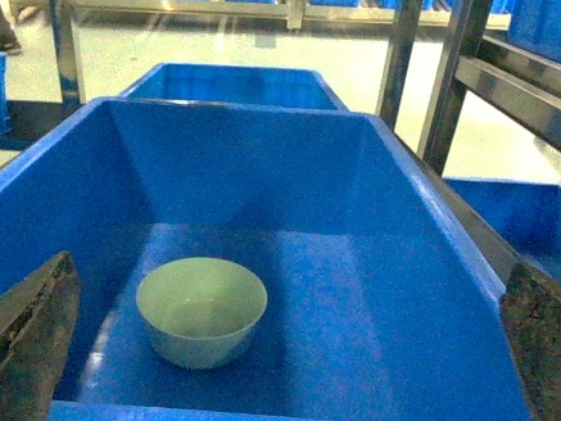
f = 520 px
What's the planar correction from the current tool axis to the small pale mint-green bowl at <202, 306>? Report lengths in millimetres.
To line the gripper up with the small pale mint-green bowl at <202, 306> in its own frame, it should move 53 mm to the left and 321 mm down.
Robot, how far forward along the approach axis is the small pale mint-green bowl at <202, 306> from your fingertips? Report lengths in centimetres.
The small pale mint-green bowl at <202, 306> is 30.2 cm ahead.
